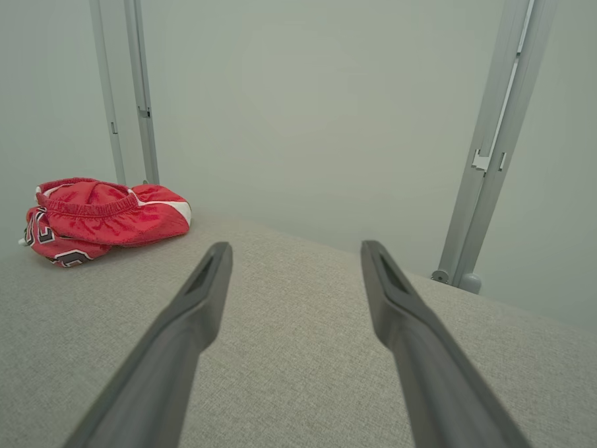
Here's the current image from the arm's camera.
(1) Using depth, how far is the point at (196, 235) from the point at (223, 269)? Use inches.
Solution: 17.1 in
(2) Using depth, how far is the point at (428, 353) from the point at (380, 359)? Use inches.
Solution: 9.8 in
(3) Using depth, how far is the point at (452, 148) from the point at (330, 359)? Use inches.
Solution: 20.5 in
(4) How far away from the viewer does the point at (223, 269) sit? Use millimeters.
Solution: 99 mm
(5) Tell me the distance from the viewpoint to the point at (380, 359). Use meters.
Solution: 0.295 m
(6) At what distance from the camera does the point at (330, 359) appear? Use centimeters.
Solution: 29.1 cm
